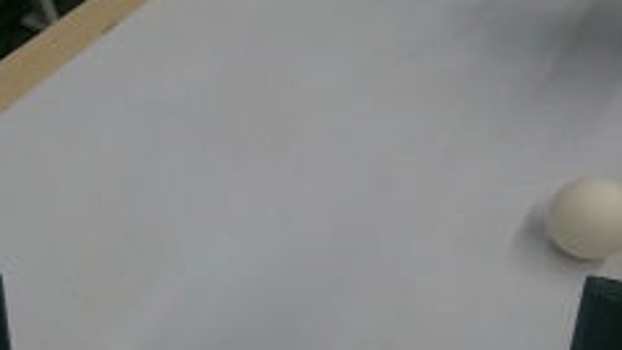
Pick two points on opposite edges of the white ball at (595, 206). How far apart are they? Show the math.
Physical size ~ 3.7 cm
Edges: (595, 178), (595, 257)
Apparent size = 257 - 178 = 79 px
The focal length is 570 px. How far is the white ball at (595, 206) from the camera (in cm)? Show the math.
Depth = focal length * physical size / apparent size = 570 * 3.7 / 79 = 26.7 cm
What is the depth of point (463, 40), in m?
0.424
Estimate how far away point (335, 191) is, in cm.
34.4
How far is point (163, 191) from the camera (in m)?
0.365
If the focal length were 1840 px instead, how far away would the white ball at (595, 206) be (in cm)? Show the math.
Depth = focal length * physical size / apparent size = 1840 * 3.7 / 79 = 86.2 cm
